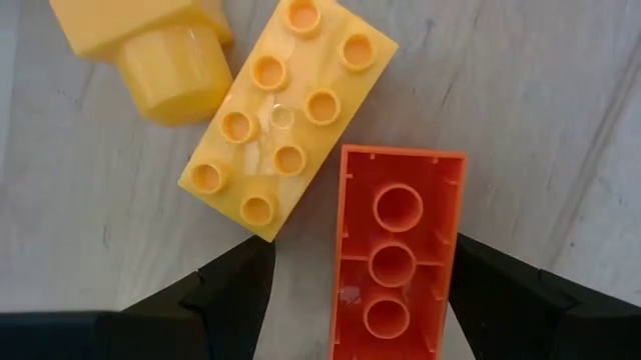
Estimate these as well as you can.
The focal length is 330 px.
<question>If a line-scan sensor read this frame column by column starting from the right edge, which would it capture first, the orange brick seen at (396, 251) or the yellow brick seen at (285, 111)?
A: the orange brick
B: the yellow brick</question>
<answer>A</answer>
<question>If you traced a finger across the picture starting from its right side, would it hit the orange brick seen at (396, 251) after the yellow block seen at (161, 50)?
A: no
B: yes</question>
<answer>A</answer>
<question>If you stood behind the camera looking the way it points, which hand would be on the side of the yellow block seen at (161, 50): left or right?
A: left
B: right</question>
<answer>A</answer>
